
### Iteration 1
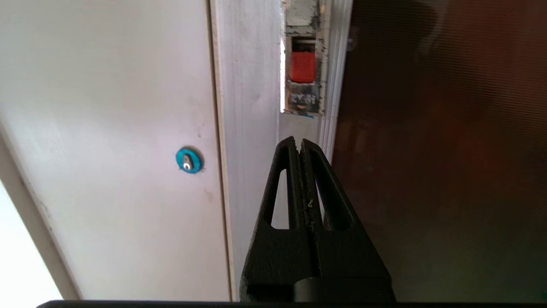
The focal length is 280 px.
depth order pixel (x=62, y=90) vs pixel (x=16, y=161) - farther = Pixel (x=16, y=161).
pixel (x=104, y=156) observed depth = 55.0 centimetres.
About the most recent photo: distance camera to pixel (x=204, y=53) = 39.9 centimetres.

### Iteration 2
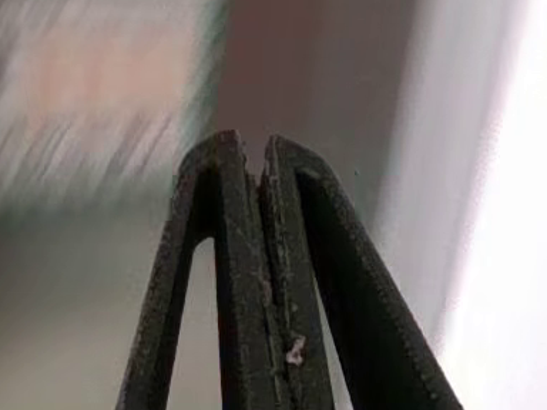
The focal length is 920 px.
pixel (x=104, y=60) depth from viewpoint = 40.4 centimetres.
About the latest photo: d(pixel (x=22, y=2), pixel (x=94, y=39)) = 3.7 centimetres.

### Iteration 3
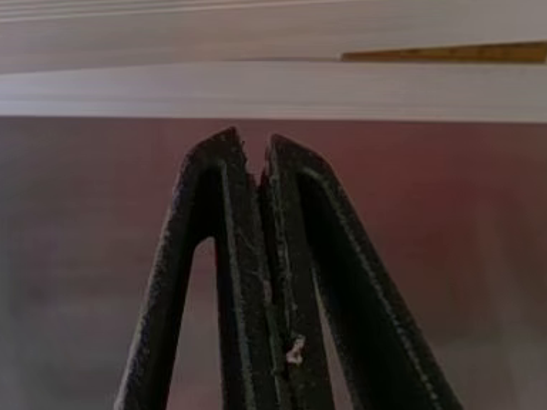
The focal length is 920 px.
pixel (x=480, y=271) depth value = 52.3 centimetres.

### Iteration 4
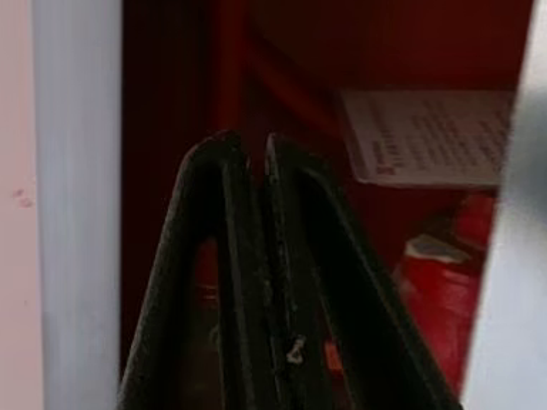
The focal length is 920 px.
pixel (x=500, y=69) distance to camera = 57.1 centimetres.
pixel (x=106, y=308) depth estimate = 43.6 centimetres.
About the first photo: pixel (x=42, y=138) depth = 58.1 centimetres.
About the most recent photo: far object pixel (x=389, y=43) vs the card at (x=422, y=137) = Pixel (x=389, y=43).
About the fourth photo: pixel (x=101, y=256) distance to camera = 42.6 centimetres.
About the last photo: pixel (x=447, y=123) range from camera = 50.5 centimetres.
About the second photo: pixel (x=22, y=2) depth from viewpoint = 37.6 centimetres.
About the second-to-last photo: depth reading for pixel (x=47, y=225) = 48.5 centimetres.
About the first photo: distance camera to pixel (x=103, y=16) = 42.2 centimetres.
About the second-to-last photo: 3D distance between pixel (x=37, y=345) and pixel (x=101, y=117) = 19.6 centimetres.
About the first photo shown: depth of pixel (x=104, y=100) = 49.1 centimetres.
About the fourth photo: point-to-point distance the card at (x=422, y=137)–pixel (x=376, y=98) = 7.4 centimetres.
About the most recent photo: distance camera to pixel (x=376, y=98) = 54.8 centimetres.
